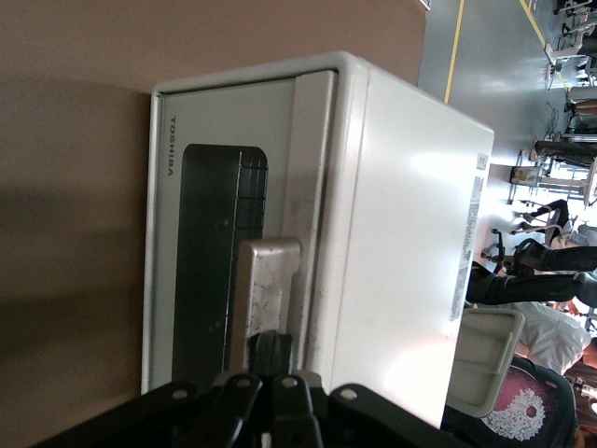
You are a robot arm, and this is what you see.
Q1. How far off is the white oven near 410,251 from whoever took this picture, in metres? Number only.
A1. 0.213

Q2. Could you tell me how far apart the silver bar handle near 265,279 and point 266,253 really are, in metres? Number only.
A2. 0.011

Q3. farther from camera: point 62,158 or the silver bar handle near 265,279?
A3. point 62,158

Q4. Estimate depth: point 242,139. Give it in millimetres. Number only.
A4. 198

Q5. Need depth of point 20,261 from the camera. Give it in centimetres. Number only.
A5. 24.4

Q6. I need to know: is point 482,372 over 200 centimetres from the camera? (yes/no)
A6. No

